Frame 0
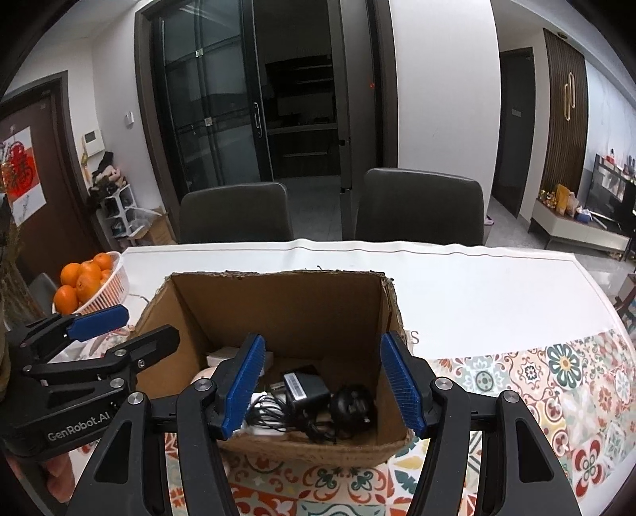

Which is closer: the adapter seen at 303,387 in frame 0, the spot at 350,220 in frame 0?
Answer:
The adapter seen at 303,387 in frame 0
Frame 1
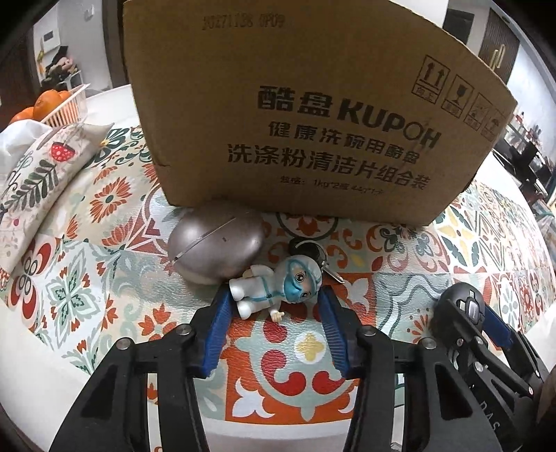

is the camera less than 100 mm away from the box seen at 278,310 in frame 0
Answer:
No
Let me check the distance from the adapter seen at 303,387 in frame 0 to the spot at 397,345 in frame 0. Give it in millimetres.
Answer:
157 mm
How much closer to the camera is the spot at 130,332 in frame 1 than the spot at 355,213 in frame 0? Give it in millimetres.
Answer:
1541 mm
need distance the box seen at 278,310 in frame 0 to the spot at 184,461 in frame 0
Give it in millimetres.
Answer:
210 mm
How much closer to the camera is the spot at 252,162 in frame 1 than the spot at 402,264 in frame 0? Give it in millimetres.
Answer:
350 mm
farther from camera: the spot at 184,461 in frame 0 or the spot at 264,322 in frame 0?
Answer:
The spot at 264,322 in frame 0
